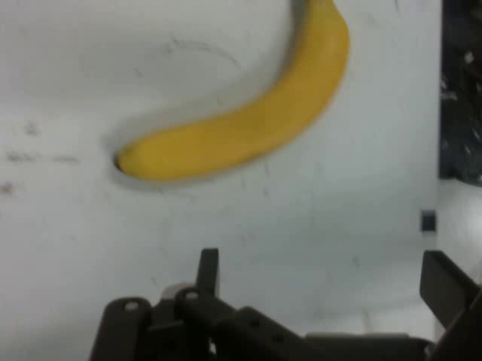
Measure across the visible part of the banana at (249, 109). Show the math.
Physical size: about 16.6 cm
Opposite edges: (160, 181), (348, 31)
Apparent size = sqrt((348 - 160)^2 + (181 - 31)^2) = 241 px
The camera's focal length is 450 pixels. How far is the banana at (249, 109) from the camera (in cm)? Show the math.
Distance from the camera = focal length * physical size / apparent size = 450 * 16.6 / 241 = 31.0 cm
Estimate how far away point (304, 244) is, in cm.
36.8
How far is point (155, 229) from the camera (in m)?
0.343
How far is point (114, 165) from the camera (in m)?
0.328
